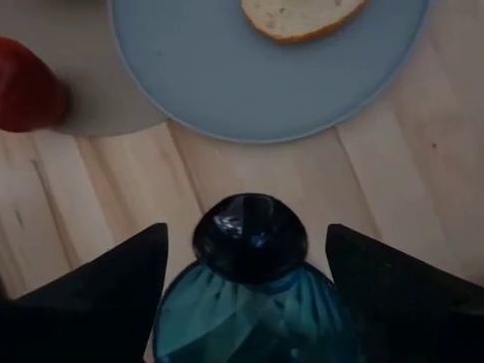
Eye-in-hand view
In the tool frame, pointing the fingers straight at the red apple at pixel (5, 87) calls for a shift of 17.7 centimetres left and 4.1 centimetres up.
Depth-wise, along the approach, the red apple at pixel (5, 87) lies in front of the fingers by 15.9 centimetres.
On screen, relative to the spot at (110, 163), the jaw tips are lower.
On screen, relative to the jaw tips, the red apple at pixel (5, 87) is higher.
